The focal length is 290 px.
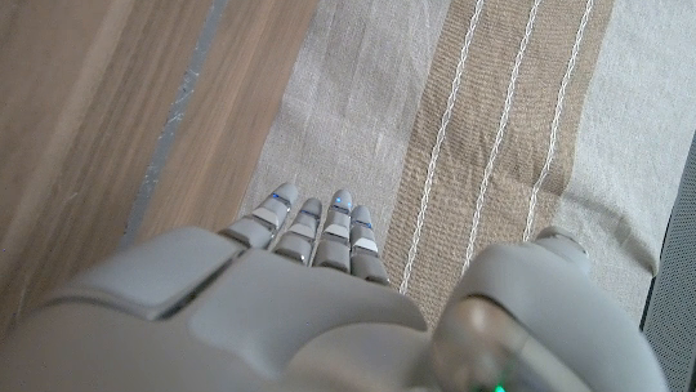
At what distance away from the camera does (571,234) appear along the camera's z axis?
53.0 centimetres

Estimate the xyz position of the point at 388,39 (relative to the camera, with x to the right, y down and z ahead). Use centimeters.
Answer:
(7.6, -26.2, 51.7)

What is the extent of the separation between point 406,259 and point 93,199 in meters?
0.43

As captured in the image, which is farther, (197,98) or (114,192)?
(197,98)

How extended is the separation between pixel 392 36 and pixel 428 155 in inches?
8.22

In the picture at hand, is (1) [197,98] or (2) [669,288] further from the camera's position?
(2) [669,288]

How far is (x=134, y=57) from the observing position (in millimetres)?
184

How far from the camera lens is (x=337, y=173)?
511 millimetres

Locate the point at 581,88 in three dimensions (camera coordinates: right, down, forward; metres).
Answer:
(0.472, -0.201, 0.533)

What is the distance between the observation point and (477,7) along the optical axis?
52.3 cm

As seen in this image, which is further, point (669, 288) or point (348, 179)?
point (669, 288)

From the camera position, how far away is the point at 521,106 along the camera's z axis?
52.1cm

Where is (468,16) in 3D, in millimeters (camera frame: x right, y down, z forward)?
(229, -313, 522)

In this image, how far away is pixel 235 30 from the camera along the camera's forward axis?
11.17 inches

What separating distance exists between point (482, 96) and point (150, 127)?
510 mm

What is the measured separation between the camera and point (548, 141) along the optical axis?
52.0cm

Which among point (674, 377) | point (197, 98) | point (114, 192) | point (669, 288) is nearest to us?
point (114, 192)

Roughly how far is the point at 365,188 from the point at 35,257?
1.310ft

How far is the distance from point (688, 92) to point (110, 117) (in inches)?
37.96

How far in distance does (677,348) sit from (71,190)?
165.2 centimetres

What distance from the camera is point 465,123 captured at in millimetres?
516

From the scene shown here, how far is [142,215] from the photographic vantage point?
9.72 inches

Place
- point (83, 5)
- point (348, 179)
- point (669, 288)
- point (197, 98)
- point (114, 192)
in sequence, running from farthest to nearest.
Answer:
point (669, 288) → point (348, 179) → point (197, 98) → point (114, 192) → point (83, 5)
